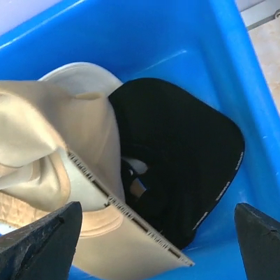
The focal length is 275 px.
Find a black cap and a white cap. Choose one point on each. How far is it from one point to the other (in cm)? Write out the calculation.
Black cap: pixel (179, 161), depth: about 29.3 cm
White cap: pixel (82, 73), depth: about 30.3 cm
Offset in the image plane: about 14.5 cm
Depth offset = 30.3 - 29.3 = 1.0 cm
Straight-line distance = sqrt(offset in the image plane^2 + depth offset^2) = sqrt(14.5^2 + 1.0^2) = 14.5 cm
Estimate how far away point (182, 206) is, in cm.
27.3
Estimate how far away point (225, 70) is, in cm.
25.8
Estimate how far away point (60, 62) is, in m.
0.309
